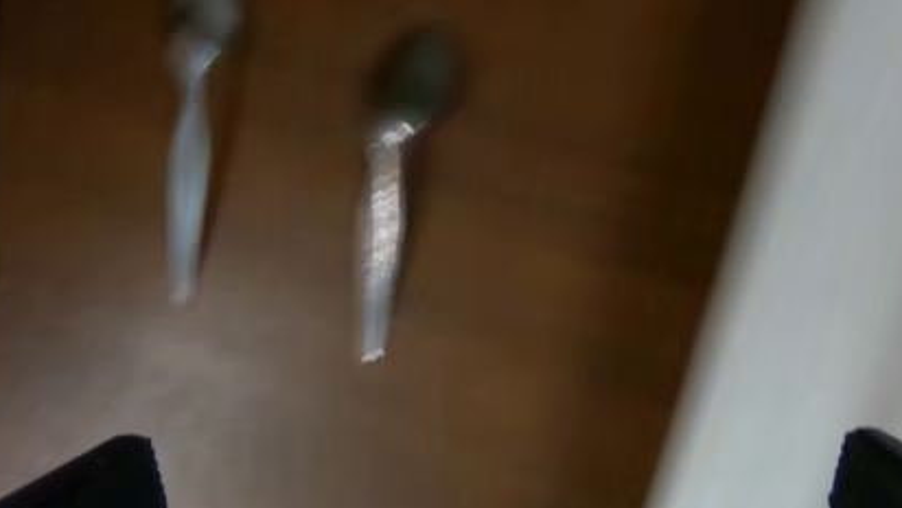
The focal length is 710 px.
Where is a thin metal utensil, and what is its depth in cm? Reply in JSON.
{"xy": [421, 71], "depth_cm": 25.1}
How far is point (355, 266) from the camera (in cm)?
27.4
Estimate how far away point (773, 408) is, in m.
0.25
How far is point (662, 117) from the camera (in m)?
0.24
